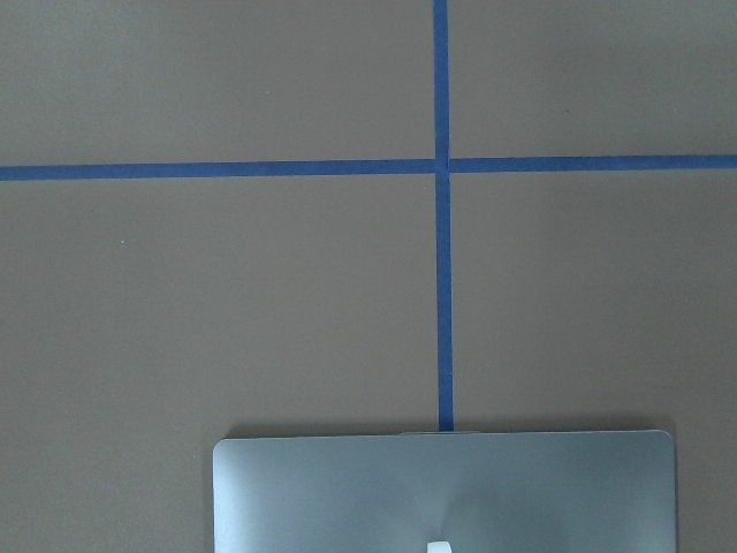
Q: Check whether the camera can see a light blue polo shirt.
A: No.
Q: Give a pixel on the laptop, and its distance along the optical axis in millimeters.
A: (443, 490), 353 mm
